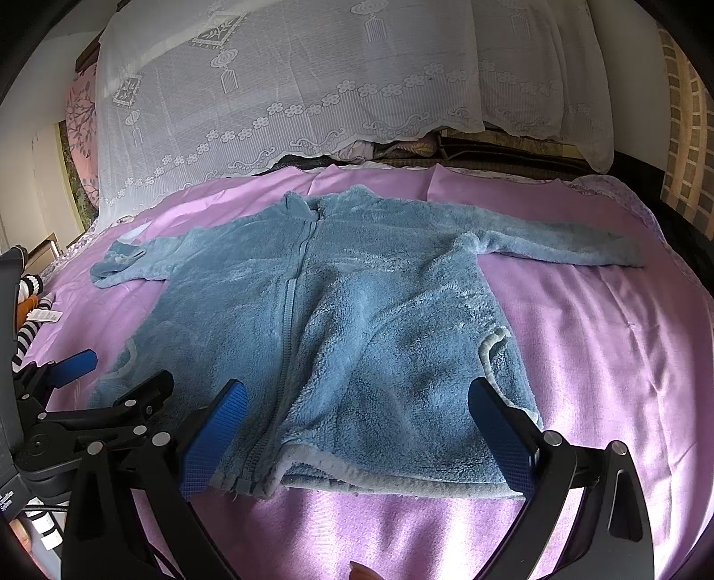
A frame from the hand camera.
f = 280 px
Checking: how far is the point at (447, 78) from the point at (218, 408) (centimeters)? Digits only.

75

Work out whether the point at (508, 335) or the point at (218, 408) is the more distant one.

point at (508, 335)

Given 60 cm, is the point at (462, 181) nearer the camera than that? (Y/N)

Y

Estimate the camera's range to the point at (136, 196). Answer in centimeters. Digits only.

74

